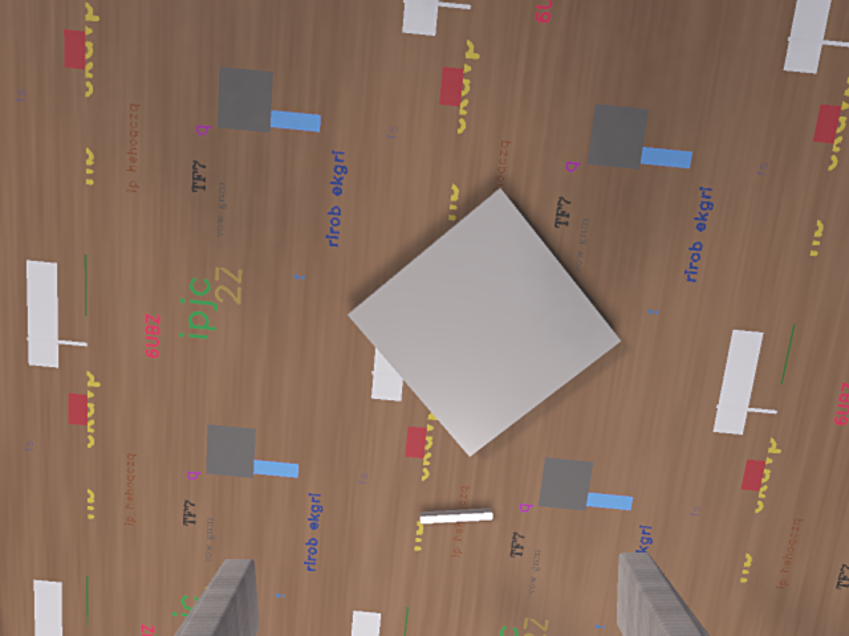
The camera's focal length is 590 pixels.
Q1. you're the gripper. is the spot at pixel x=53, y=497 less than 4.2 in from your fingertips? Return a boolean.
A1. false

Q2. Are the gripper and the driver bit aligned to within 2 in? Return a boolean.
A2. true

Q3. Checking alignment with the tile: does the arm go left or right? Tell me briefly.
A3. Right, I think.

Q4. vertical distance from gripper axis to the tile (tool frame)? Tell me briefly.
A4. 2.3 in up relative to the gripper axis.

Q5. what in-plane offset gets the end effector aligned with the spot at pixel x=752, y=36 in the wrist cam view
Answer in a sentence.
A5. Move the gripper 4.9 in to the right and 6.8 in up.

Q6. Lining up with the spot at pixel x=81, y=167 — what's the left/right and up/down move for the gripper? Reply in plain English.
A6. 5.8 in to the left and 4.8 in up to line up with the spot at pixel x=81, y=167.

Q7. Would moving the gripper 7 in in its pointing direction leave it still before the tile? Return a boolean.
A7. false

